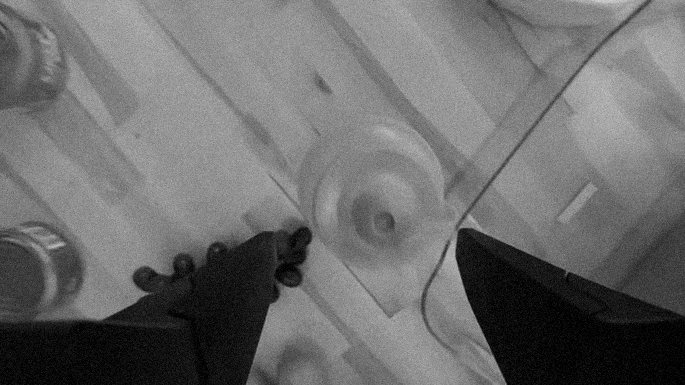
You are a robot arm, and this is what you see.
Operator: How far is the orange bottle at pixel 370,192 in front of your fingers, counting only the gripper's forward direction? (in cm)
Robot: The approach depth from the fingertips to the orange bottle at pixel 370,192 is about 1.1 centimetres.
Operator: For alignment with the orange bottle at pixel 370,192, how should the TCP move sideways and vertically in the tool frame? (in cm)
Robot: Getting the TCP in line with the orange bottle at pixel 370,192 takes 0.1 centimetres to the left and 1.5 centimetres up.
